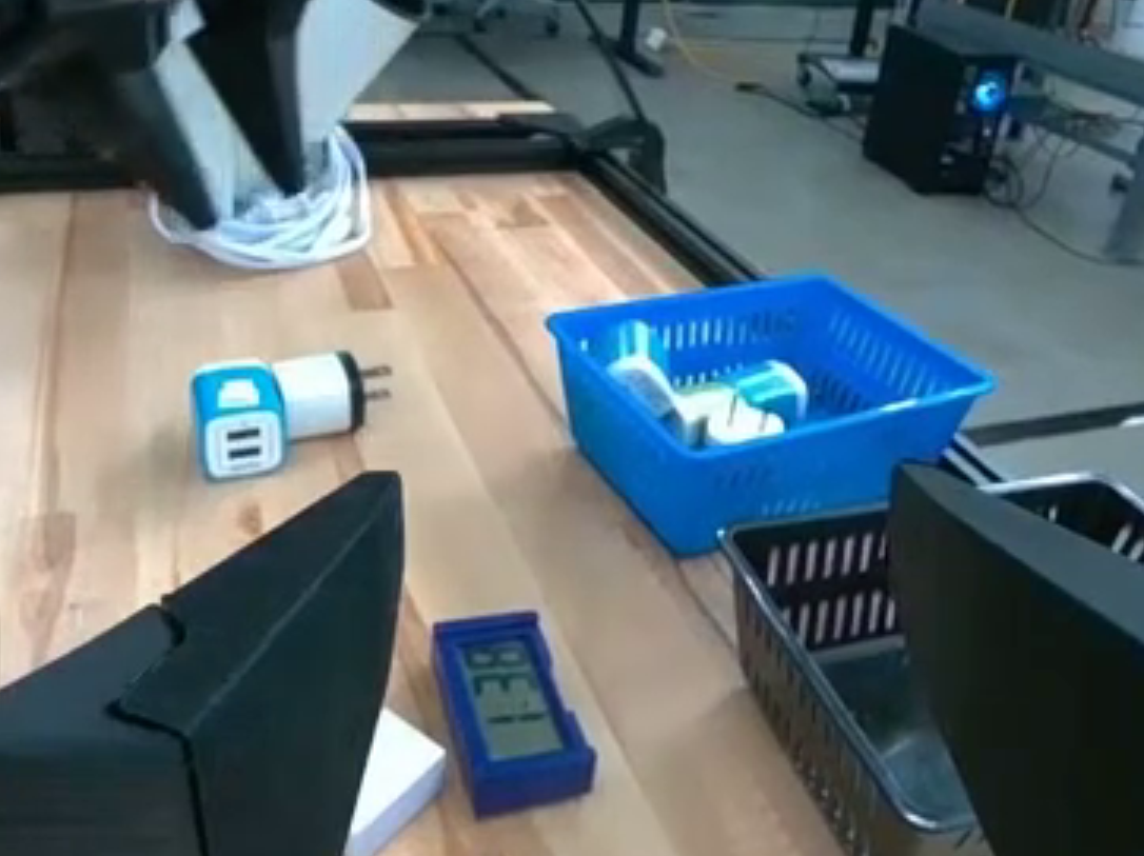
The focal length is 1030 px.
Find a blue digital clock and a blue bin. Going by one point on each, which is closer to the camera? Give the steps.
Blue digital clock: at (516, 734), depth ≈ 29.9 cm
Blue bin: at (832, 456), depth ≈ 38.2 cm
Depths: 29.9 < 38.2
Closer to the camera: blue digital clock
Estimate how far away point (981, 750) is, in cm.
8.7
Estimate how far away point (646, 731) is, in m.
0.320
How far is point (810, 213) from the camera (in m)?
3.361
